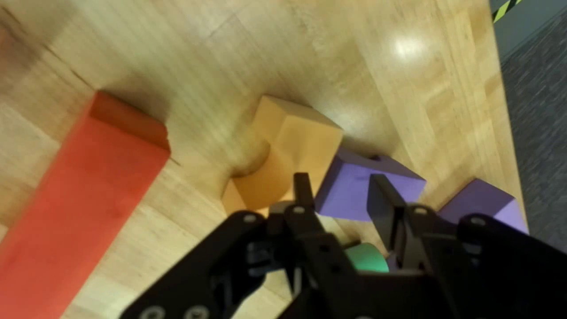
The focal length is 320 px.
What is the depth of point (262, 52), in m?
0.177
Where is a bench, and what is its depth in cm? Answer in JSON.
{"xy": [212, 53], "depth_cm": 16.7}
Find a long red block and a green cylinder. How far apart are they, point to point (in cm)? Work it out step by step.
Long red block: at (89, 191), depth ≈ 13.8 cm
Green cylinder: at (367, 258), depth ≈ 25.6 cm
Difference across the image ≈ 16.2 cm
Depth difference = 25.6 − 13.8 = 11.8 cm
Total distance = √(difference across the image² + depth difference²) = √(16.2² + 11.8²) = 20.0 cm
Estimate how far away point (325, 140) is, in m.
0.171
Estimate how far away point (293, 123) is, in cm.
16.0
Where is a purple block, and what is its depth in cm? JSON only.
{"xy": [347, 192], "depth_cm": 19.5}
